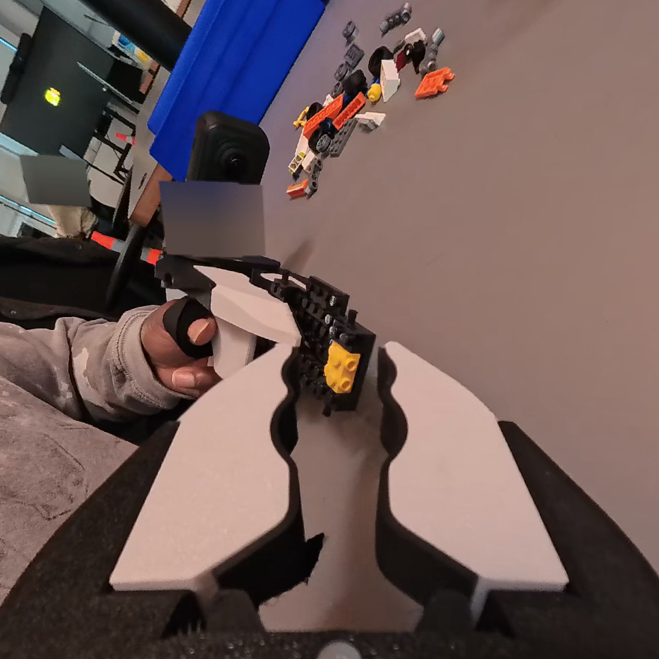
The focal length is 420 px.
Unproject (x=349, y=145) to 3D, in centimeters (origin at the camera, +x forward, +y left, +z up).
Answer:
(37.4, -1.7, 15.0)

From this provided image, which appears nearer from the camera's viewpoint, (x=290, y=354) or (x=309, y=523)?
(x=290, y=354)

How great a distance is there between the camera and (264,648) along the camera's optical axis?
4.7 centimetres

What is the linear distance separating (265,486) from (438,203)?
218mm

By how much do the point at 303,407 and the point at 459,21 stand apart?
0.290 meters

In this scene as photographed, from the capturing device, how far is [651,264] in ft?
0.491

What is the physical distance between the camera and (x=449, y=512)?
0.228 ft

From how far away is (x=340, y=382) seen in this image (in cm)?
15.2

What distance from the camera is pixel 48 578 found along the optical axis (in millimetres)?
60

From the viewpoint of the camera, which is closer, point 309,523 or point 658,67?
point 658,67

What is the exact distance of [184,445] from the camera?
8.6 cm

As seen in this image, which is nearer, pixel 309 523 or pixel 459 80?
pixel 309 523

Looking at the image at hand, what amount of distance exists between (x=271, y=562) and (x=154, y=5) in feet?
3.369

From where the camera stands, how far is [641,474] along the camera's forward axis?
0.406ft

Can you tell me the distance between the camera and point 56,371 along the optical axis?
40.2 cm

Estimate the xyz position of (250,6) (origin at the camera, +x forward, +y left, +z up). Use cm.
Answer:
(53.6, 9.2, 36.6)

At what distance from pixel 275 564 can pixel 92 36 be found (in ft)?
22.918
